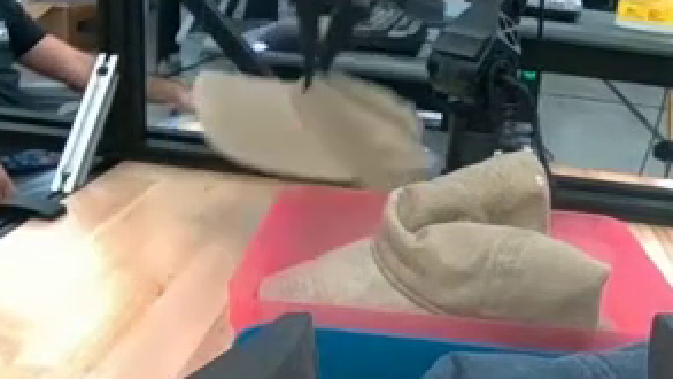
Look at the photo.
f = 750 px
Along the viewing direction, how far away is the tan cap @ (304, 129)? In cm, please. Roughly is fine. 60cm
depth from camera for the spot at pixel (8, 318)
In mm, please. 487mm
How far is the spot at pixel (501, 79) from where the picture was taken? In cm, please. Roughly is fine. 71cm
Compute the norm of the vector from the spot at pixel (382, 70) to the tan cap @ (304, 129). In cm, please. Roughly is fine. 53cm
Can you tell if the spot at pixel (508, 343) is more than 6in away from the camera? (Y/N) Y
